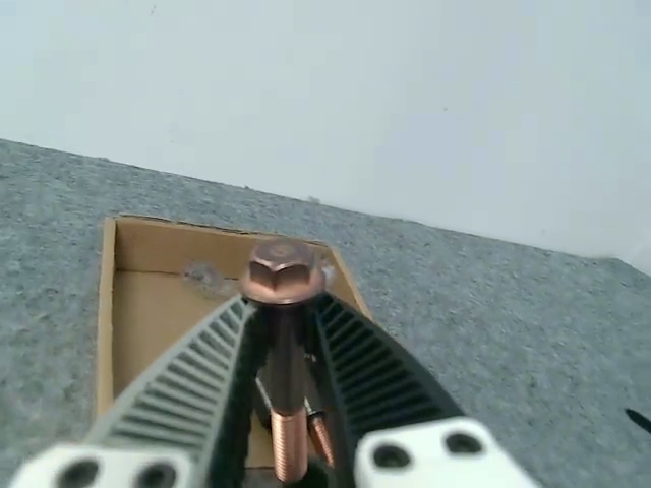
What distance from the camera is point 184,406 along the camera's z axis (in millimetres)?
87

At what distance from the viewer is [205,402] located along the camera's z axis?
0.088 meters

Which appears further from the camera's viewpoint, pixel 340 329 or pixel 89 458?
pixel 340 329

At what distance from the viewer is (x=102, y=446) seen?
76 millimetres

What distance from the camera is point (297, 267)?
0.112 meters

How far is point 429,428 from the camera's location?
0.076 meters

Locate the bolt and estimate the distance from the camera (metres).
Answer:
[280,336], 0.115 metres

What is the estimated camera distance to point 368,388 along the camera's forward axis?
0.090m

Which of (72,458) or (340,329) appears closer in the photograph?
(72,458)

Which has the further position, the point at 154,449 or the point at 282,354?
the point at 282,354

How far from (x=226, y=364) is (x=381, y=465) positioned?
4.0 cm

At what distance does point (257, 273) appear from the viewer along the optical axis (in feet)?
0.376

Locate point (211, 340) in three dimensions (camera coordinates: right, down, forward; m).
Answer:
(-0.024, 0.022, 0.104)

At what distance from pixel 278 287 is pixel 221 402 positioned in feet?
0.104

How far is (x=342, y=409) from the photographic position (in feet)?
0.284

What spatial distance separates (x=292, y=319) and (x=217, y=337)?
0.062 feet

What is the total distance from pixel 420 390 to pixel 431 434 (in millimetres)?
14

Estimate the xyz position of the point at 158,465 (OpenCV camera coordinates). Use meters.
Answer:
(-0.025, 0.035, 0.072)

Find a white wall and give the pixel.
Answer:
(407,103)
